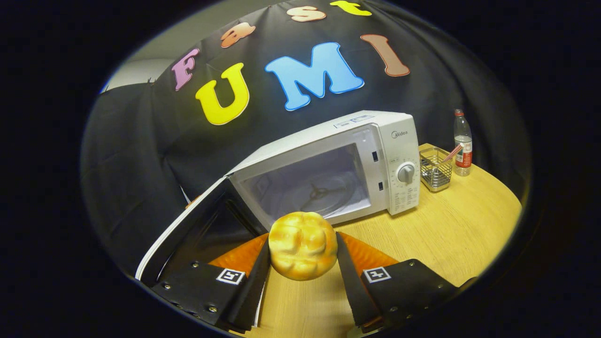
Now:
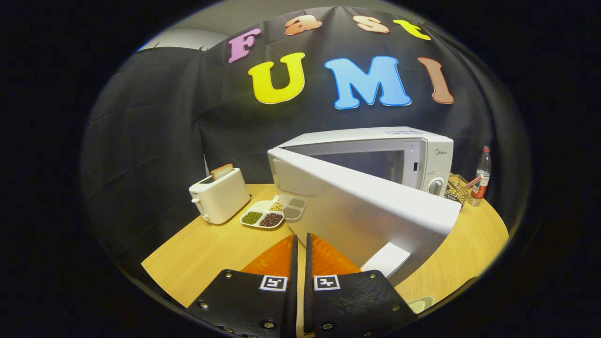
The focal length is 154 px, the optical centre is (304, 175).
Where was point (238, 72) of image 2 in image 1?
[187, 99]
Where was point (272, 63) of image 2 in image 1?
[214, 81]
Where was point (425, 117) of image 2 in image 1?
[383, 94]
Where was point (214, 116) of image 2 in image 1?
[178, 148]
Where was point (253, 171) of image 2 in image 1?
hidden
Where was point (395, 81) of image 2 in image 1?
[341, 66]
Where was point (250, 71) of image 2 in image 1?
[196, 95]
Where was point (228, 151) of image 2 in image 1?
[202, 181]
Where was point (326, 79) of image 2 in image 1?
[270, 83]
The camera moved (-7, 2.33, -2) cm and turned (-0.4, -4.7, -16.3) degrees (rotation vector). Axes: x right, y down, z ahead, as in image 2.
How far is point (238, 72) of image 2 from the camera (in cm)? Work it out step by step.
In image 1: (187, 99)
Lens distortion: too large to triangulate
Depth: about 61.1 cm
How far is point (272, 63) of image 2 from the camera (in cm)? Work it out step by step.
In image 1: (214, 81)
Lens distortion: too large to triangulate
Depth: about 55.4 cm
